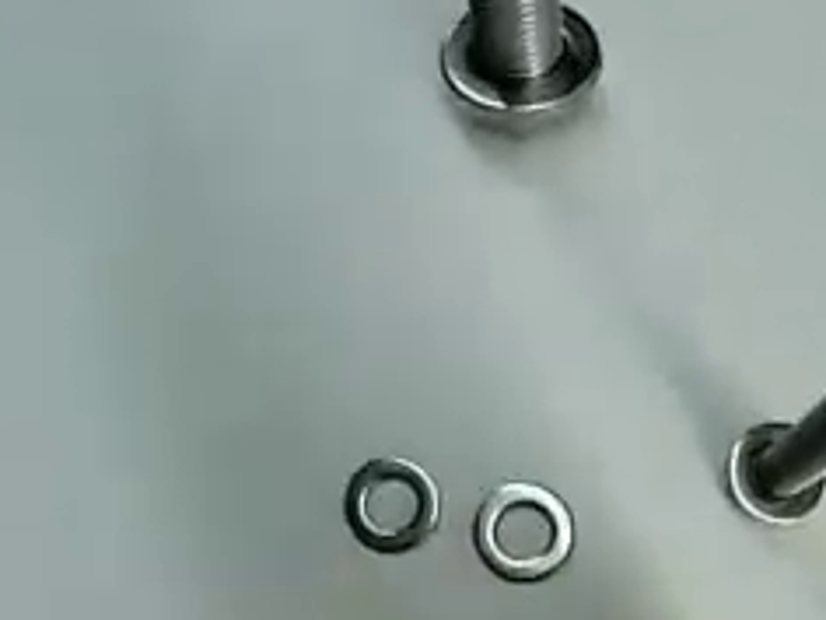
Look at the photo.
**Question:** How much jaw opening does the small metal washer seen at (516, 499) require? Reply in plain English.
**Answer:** The physical width of the small metal washer seen at (516, 499) comes out to 0.7 inches.

